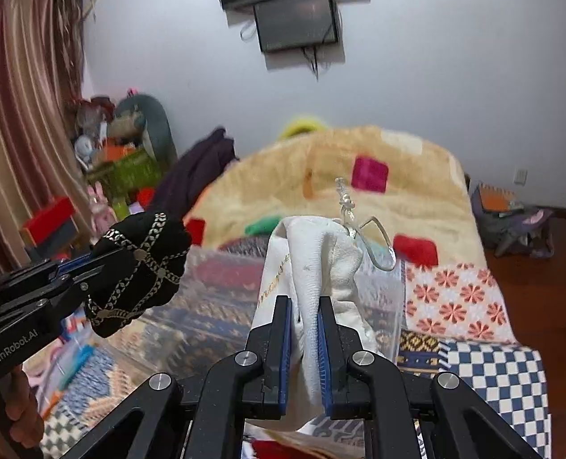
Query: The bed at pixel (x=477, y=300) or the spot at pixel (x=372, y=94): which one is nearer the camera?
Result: bed at pixel (x=477, y=300)
